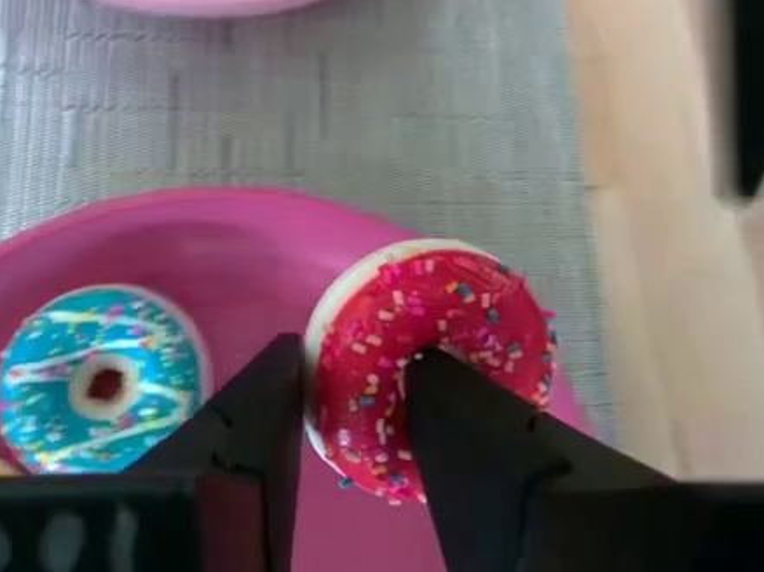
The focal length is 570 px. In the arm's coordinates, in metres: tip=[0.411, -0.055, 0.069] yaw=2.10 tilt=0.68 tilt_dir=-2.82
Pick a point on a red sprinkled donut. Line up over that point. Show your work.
Red sprinkled donut: at (374, 351)
Where the gripper would land: (362, 361)
Error right in the picture ≈ -0.003 m
Error up in the picture ≈ -0.001 m
Picture right, in the arm's axes = (cos(yaw), sin(yaw)) = (cos(2.10), sin(2.10)) = (-0.505, 0.863)
Picture up, in the arm's axes = (-sin(yaw), cos(yaw)) = (-0.863, -0.505)
Move = error right × picture right + error up × picture up = -0.003 × (-0.505, 0.863) + (-0.001) × (-0.863, -0.505) = (0.002, -0.002) m
New position = tip + move = (0.411, -0.055) + (0.002, -0.002) = (0.413, -0.057) m
Distance to move = √(0.002² + (-0.002)²) = 0.003 m
Lined up before the move (within 0.02 m)? 0.003 < 0.02, so yes
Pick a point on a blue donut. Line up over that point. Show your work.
Blue donut: at (102, 377)
Where the gripper would land: (362, 361)
Error right in the picture ≈ -0.055 m
Error up in the picture ≈ 0.001 m
Picture right, in the arm's axes = (cos(yaw), sin(yaw)) = (cos(2.10), sin(2.10)) = (-0.505, 0.863)
Picture up, in the arm's axes = (-sin(yaw), cos(yaw)) = (-0.863, -0.505)
Move = error right × picture right + error up × picture up = -0.055 × (-0.505, 0.863) + 0.001 × (-0.863, -0.505) = (0.027, -0.048) m
New position = tip + move = (0.411, -0.055) + (0.027, -0.048) = (0.438, -0.103) m
Distance to move = √(0.027² + (-0.048)²) = 0.055 m
Lined up before the move (within 0.02 m)? 0.055 ≥ 0.02, so no
